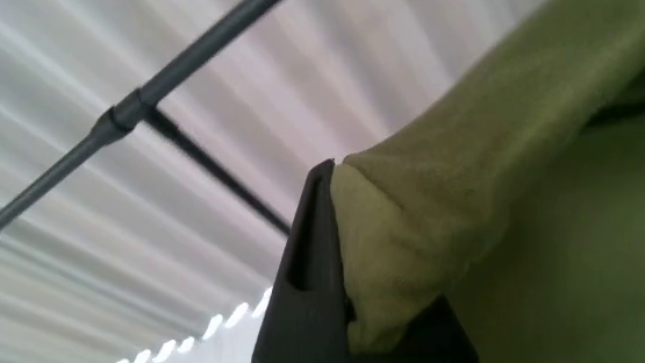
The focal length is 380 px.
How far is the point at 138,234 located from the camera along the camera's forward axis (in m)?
1.42

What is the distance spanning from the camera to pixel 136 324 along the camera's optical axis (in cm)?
173.1

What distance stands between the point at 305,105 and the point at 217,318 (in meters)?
1.18

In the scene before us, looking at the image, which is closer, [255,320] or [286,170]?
[286,170]

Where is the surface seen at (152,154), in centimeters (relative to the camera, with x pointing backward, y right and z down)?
(-122.1, -56.3, -9.1)

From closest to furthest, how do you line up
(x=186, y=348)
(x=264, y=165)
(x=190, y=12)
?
1. (x=190, y=12)
2. (x=264, y=165)
3. (x=186, y=348)

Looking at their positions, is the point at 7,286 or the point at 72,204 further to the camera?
the point at 7,286

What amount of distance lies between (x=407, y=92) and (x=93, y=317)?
167.1 cm

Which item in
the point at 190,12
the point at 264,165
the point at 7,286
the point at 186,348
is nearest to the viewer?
the point at 190,12

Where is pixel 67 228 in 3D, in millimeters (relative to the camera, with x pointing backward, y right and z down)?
(-1366, -959, 178)

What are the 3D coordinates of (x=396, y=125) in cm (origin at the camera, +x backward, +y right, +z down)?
(-121.1, 23.9, -18.1)

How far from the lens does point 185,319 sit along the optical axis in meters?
1.75

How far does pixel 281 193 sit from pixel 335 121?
338mm

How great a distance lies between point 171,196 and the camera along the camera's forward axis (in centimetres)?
133.5

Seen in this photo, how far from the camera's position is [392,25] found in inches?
39.74

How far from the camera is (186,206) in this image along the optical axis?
1.37 meters

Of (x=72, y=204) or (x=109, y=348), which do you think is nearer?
(x=72, y=204)

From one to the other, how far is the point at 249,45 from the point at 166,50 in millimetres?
222

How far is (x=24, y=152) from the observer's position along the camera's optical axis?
1156mm

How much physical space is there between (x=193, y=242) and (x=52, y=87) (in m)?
0.73

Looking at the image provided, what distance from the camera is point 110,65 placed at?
998 mm

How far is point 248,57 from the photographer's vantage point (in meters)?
1.03

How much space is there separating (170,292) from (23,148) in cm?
82.2
